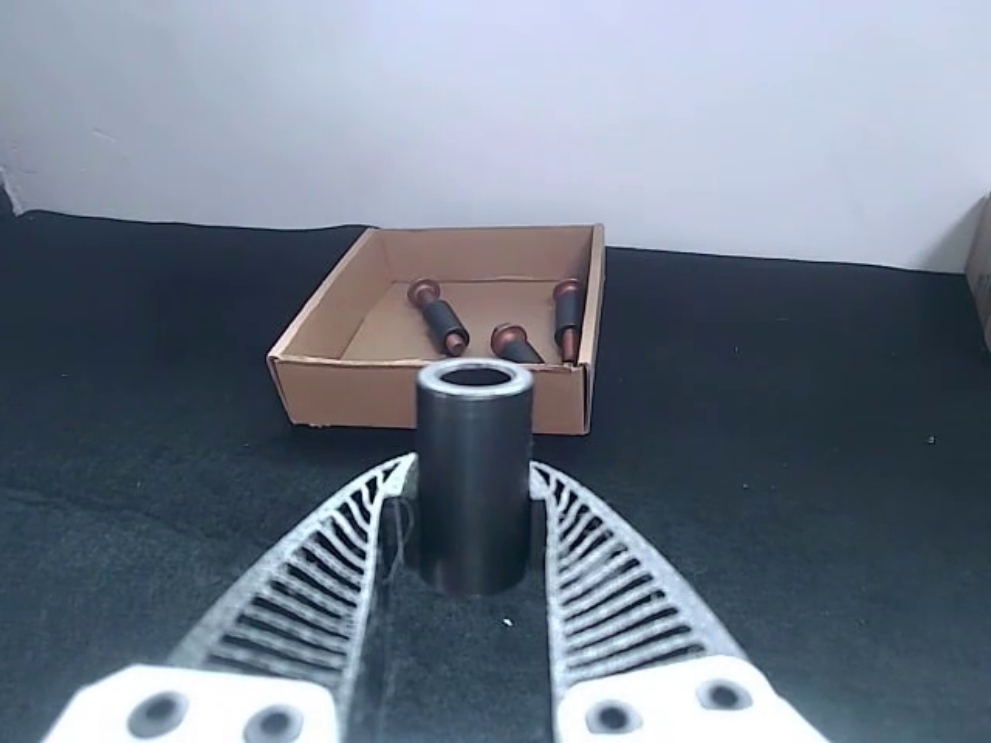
How much jaw opening does the dark sleeve require? No need to be exact.
Answer: 2 cm
Let me know the length of the dark sleeve. No need to be exact.
Answer: 4 cm
What's the distance from my viewpoint to the dark sleeve? No need to be exact.
Answer: 12 cm
